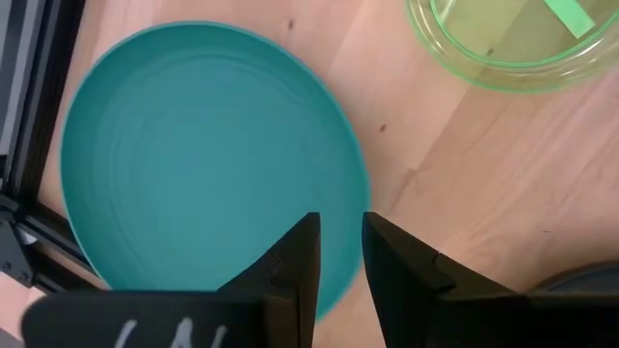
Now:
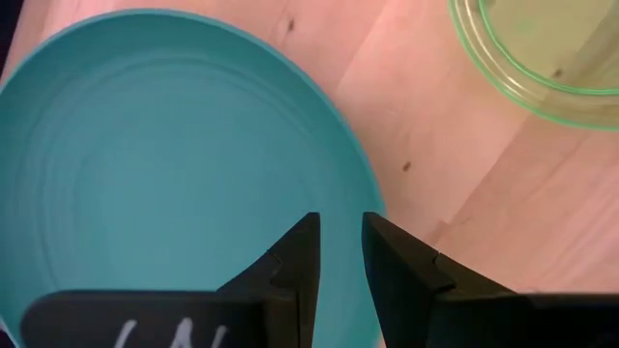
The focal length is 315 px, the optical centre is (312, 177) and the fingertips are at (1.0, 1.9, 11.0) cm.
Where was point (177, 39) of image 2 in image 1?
[205, 40]
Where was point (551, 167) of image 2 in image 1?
[488, 123]
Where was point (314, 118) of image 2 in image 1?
[312, 95]
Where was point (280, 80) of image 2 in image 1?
[285, 68]
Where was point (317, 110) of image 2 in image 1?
[314, 89]
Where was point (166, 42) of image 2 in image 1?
[197, 43]
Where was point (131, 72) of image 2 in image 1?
[170, 67]
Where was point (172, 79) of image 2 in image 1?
[202, 71]
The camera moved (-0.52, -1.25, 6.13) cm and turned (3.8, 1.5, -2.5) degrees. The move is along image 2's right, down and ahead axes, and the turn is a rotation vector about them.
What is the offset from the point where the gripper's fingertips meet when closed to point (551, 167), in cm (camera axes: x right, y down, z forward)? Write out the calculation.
In image 1: (488, 123)
Lens distortion: small
With the camera's turn undone = (488, 123) rotated by (-3.8, -1.5, 2.5) degrees = (478, 152)
Shift in x = 478 - 551 = -73 px
Pixels from centre = 478 - 312 = 166 px
Depth = (focal length × move right - pixels from centre × move ahead) / shift = (315 × (-0.52) - 166 × 6.13) / (-73) = (-163.8 - 1017.58) / (-73) = -1181.38 / (-73) = 16.2 cm
Right of the camera ≈ 12.5 cm
Down from the camera ≈ -0.5 cm
From the fingertips = (right, down, depth) - fingertips = (12.5, -0.5, 16.2) - (1.0, 1.9, 11.0) = (11.5, -2.4, 5.2) cm
Between the fingers? no
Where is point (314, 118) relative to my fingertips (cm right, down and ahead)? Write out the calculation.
In image 1: (312, 95)
Lens distortion: small
With the camera's turn undone = (312, 95) rotated by (-3.8, -1.5, 2.5) degrees = (307, 117)
Shift in x = 307 - 314 = -7 px, too small to triangulate
Depth ≈ 17.2 cm
Right of the camera = (x - centre x) × depth / focal length = (314 - 312) × 17.2 / 315 = 0.1 cm
Down from the camera = (y - centre y) × depth / focal length = (118 - 177) × 17.2 / 315 = -3.2 cm
From the fingertips = (right, down, depth) - fingertips = (0.1, -3.2, 17.2) - (1.0, 1.9, 11.0) = (-0.9, -5.1, 6.2) cm
Between the fingers? no
